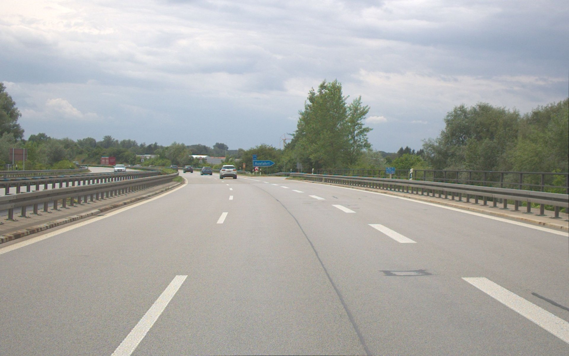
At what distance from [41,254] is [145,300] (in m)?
6.31

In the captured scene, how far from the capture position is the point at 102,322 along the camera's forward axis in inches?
385

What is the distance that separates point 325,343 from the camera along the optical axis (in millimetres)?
8642

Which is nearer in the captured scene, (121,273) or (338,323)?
(338,323)

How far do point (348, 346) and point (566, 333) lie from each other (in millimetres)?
2047

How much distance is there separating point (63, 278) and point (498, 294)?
580 centimetres

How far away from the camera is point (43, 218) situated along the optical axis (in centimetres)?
2498

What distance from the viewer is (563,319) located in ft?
32.3

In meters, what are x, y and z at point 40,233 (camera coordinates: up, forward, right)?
(-1.24, 21.57, -5.14)

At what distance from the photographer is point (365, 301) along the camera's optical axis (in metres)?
11.2

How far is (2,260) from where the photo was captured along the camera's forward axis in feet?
53.1

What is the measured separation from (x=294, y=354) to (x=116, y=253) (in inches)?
375

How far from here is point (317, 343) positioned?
342 inches

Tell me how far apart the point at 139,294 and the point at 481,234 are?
11226mm

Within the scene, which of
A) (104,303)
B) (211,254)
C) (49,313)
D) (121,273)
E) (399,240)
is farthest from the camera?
(399,240)

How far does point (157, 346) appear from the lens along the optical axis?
8.51 m

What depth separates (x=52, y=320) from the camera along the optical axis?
9.90 meters

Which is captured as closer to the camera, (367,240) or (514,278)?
(514,278)

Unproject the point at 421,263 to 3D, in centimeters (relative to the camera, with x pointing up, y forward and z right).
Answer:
(-134, 1539, 210)

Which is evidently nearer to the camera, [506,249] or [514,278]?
[514,278]

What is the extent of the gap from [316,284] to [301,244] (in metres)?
6.22

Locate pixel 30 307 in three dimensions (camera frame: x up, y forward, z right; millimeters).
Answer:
(-1412, 10855, -2691)

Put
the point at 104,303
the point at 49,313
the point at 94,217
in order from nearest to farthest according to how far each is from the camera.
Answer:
the point at 49,313
the point at 104,303
the point at 94,217
